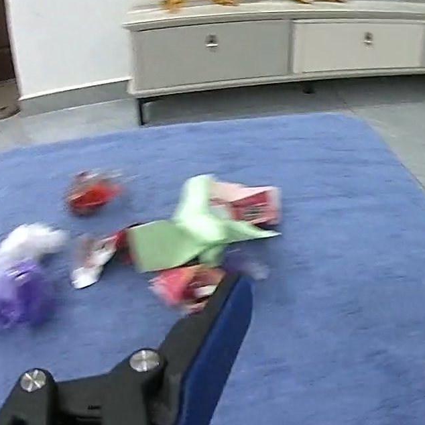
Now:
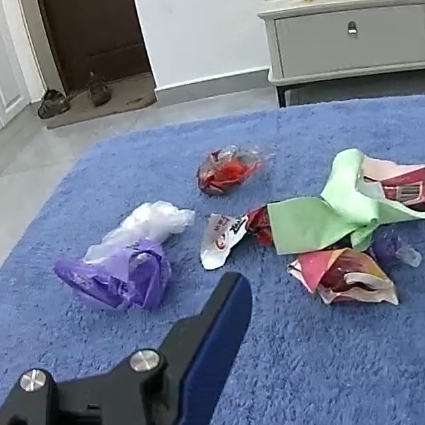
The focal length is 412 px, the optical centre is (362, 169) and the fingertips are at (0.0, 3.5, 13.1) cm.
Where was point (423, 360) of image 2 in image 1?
[275, 361]
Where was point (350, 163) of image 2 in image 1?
[199, 188]
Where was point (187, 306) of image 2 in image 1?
[67, 322]
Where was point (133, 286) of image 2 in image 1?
[18, 306]
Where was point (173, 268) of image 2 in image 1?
[54, 286]
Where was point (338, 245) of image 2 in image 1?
[193, 262]
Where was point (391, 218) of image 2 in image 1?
[237, 238]
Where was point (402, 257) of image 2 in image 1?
[250, 271]
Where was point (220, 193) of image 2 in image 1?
[87, 214]
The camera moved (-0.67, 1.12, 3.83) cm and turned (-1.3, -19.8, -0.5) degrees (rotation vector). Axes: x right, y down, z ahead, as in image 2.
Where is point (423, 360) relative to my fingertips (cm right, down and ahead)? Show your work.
In image 1: (275, 361)
Lens distortion: too large to triangulate
Depth ≈ 21.5 cm
Right of the camera ≈ 3.5 cm
Down from the camera ≈ 10.9 cm
From the fingertips = (right, down, depth) − fingertips = (3.5, 10.9, 21.5) − (0.0, 3.5, 13.1) = (3.5, 7.4, 8.4) cm
Between the fingers? no
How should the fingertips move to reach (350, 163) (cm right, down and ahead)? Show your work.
In image 1: (199, 188)
Lens distortion: too large to triangulate
Depth ≈ 27.4 cm
Right of the camera = (x − centre x) × depth / focal length = (350 − 362) × 27.4 / 412 = -0.8 cm
Down from the camera = (y − centre y) × depth / focal length = (163 − 169) × 27.4 / 412 = -0.4 cm
From the fingertips = (right, down, depth) − fingertips = (-0.8, -0.4, 27.4) − (0.0, 3.5, 13.1) = (-0.8, -3.9, 14.3) cm
Between the fingers? no
